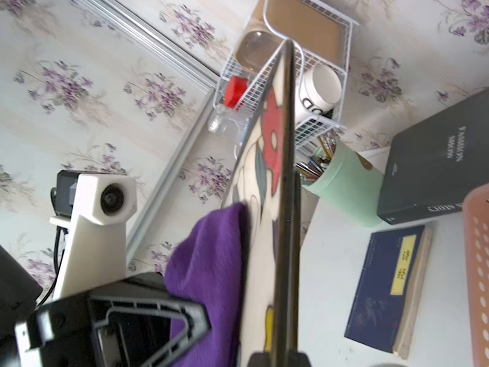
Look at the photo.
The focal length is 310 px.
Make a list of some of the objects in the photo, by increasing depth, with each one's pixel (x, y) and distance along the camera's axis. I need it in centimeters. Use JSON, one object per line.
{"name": "white mug", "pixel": [319, 89], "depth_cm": 46.5}
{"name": "blue book", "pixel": [391, 278], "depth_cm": 50.3}
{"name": "green pencil cup", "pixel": [350, 183], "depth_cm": 57.0}

